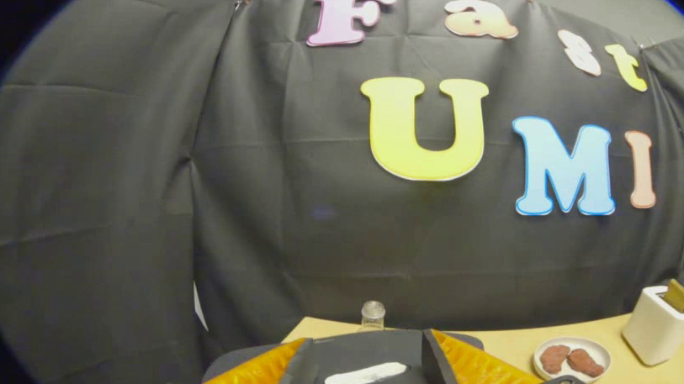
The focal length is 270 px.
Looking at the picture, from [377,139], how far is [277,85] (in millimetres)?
381

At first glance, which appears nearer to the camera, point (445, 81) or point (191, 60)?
point (445, 81)

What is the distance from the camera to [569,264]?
1.789ft

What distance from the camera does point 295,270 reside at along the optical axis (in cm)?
73.6

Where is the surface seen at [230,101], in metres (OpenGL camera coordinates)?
(-0.367, 0.337, -0.775)

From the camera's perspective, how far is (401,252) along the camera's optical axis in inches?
26.32

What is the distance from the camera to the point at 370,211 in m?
0.688

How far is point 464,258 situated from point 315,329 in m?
0.462

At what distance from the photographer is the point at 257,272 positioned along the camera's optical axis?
76.1cm

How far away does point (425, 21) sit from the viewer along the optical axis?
69.1 cm

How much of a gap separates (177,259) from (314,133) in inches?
23.47

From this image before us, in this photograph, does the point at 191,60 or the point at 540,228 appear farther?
the point at 191,60

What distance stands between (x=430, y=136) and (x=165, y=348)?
41.59 inches

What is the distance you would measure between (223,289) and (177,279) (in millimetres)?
166

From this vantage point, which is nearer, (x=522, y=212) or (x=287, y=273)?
(x=522, y=212)

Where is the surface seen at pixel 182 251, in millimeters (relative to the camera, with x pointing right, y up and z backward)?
(-504, -199, -718)

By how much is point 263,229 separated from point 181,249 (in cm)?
28.8

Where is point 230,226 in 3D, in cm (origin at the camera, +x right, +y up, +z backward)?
(-34.5, -11.5, -77.4)

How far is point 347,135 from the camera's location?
0.706 metres

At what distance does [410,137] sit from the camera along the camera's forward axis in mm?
662

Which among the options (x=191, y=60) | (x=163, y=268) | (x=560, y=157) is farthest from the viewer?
(x=191, y=60)

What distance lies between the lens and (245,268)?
76.2 centimetres

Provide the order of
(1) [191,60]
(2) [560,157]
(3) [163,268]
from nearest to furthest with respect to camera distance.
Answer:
(2) [560,157], (3) [163,268], (1) [191,60]
